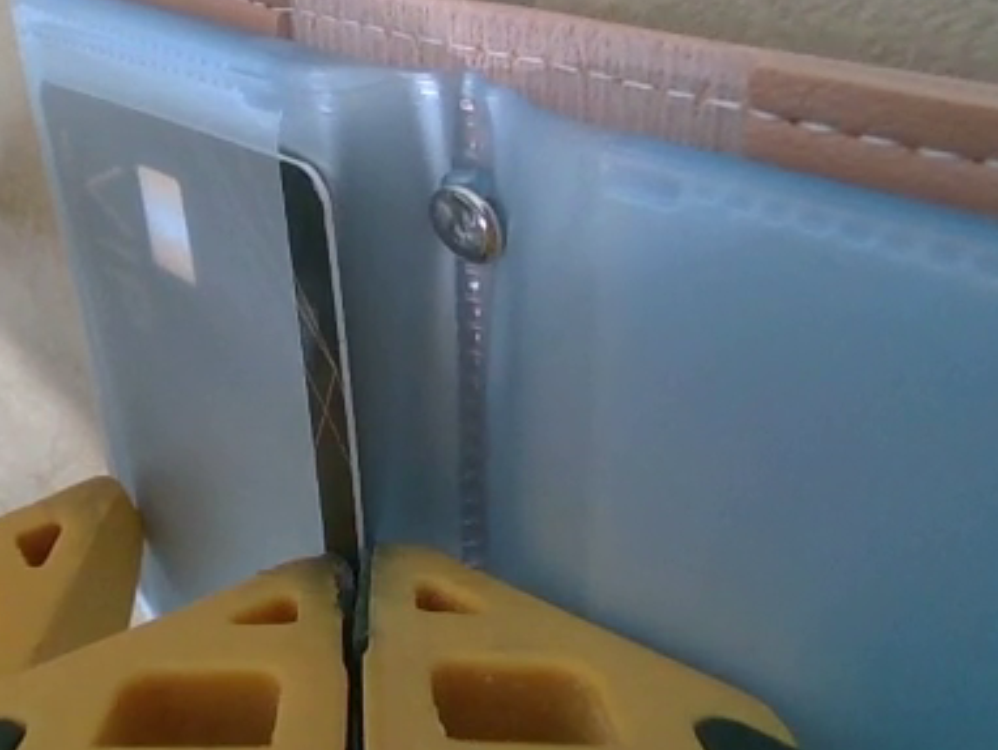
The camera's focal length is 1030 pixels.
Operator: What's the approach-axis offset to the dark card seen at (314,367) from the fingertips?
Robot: 1.2cm.
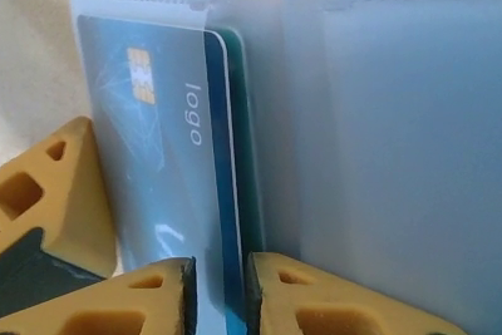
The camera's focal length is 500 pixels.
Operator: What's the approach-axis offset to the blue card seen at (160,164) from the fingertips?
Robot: 1.8cm.
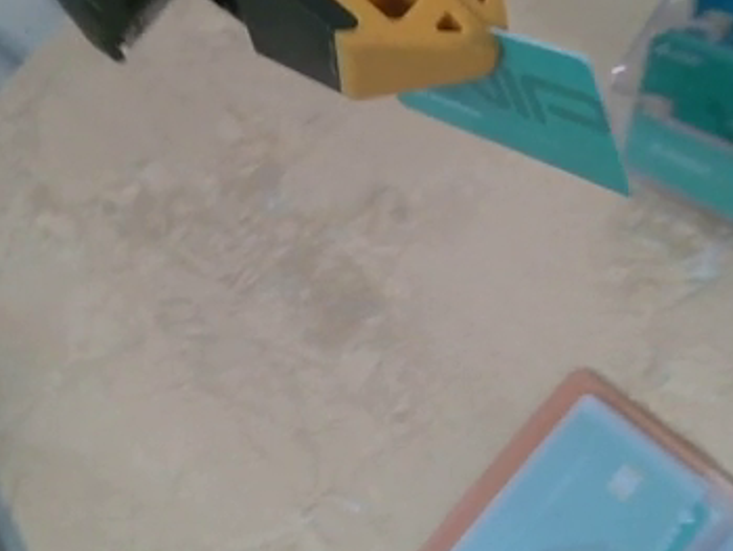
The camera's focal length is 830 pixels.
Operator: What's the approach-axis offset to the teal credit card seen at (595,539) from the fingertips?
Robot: 13.1cm.
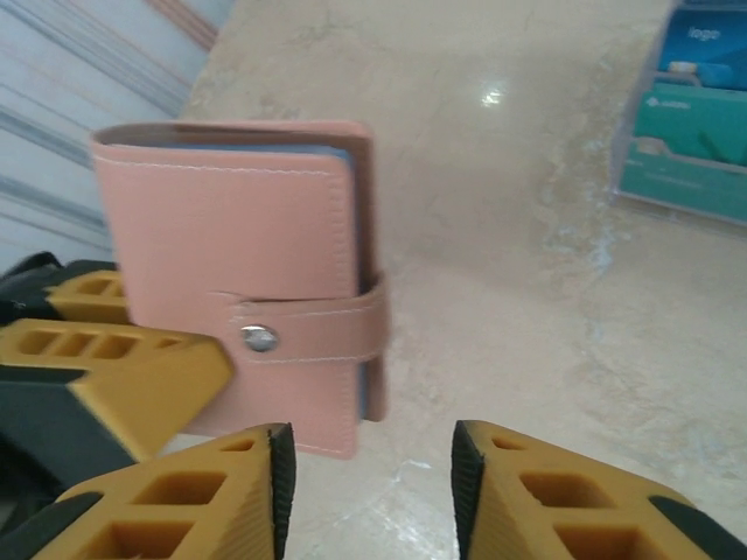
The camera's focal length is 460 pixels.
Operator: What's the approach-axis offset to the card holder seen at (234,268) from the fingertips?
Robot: 4.0cm.
